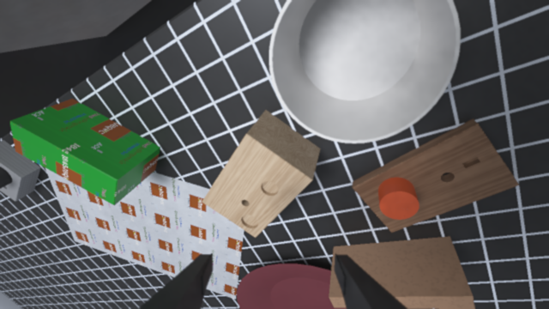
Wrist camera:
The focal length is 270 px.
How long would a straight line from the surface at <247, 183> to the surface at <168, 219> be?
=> 192 millimetres
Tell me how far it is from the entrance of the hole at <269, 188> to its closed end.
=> 4 millimetres
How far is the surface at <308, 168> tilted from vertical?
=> 0°
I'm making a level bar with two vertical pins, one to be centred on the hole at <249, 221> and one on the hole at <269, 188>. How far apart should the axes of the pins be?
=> 47 millimetres
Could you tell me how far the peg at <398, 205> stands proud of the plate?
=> 20 millimetres
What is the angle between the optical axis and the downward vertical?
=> 34°
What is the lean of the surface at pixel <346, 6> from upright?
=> 90°
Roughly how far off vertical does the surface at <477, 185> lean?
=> 90°
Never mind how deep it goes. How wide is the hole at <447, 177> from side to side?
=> 10 millimetres
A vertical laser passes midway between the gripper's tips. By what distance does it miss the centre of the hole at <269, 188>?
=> 29 millimetres
